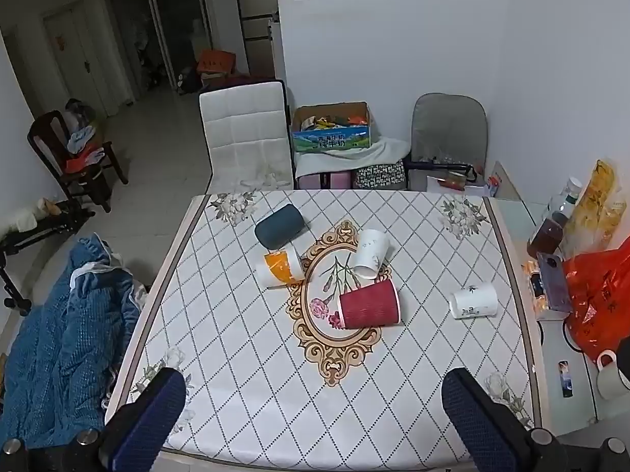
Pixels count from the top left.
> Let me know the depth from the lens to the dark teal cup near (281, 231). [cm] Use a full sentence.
The range from the camera to the dark teal cup near (281, 231) is 70.7 cm.
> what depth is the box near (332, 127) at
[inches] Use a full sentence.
The box near (332, 127) has a depth from the camera of 47.7 in.
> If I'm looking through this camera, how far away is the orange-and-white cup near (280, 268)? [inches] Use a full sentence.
Along the camera's viewing axis, the orange-and-white cup near (280, 268) is 24.4 in out.
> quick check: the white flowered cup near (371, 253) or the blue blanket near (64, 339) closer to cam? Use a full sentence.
Depth-wise, of the white flowered cup near (371, 253) and the blue blanket near (64, 339), the nearer is the white flowered cup.
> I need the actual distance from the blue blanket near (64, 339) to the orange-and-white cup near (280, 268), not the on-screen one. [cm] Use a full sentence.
The blue blanket near (64, 339) and the orange-and-white cup near (280, 268) sit about 90.7 cm from each other.
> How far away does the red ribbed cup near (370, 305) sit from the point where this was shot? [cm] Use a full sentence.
The depth of the red ribbed cup near (370, 305) is 55.0 cm.
